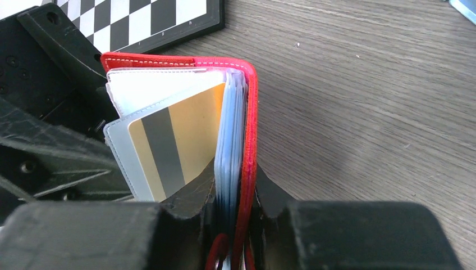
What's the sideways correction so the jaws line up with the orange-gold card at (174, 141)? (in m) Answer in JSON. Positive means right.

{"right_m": -0.029}

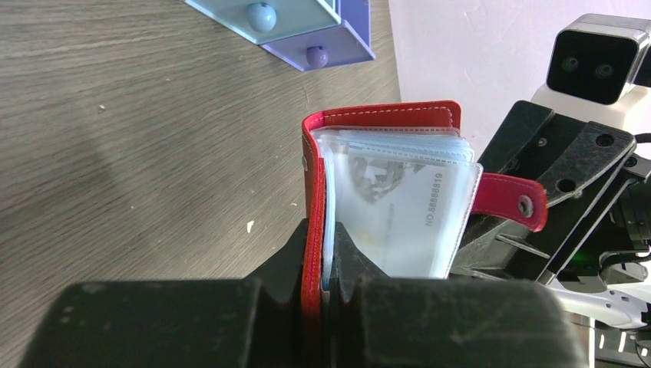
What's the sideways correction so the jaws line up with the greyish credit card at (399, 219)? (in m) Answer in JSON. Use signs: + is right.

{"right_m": 0.033}

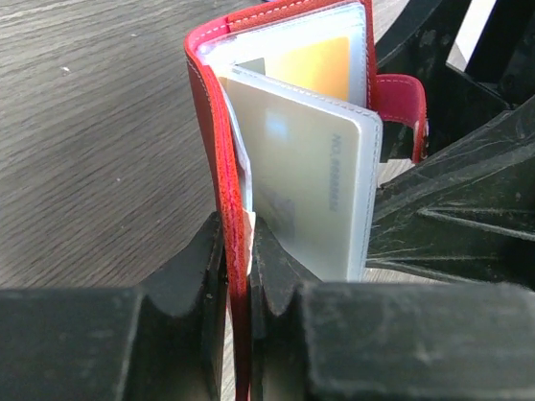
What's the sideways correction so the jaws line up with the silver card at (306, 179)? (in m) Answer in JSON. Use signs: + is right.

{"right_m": 0.021}

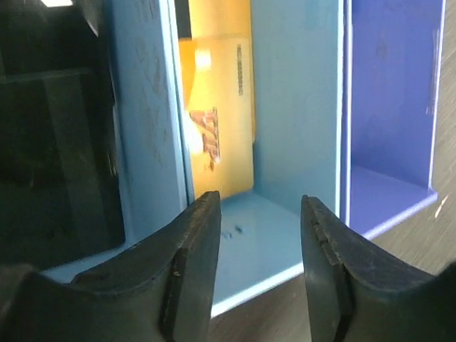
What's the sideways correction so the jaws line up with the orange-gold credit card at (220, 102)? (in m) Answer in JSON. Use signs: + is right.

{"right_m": -0.020}

